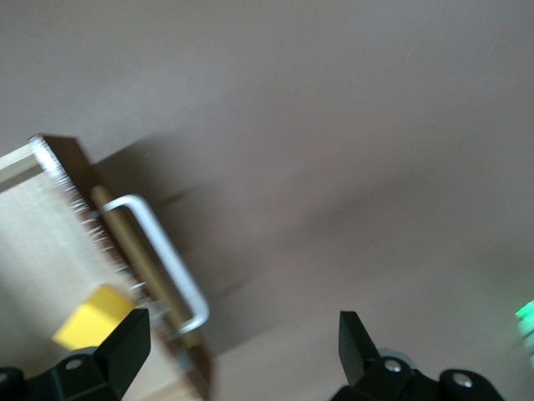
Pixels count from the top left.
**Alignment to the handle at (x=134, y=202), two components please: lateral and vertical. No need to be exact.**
Move the gripper 0.13 metres to the left and 0.04 metres up.

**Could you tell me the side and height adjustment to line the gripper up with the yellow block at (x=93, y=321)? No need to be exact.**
You'd go 0.17 metres to the left and 0.08 metres down.

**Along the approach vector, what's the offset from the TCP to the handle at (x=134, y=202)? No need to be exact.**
Approximately 0.17 metres.

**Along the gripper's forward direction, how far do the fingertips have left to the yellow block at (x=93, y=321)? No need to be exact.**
0.16 metres.

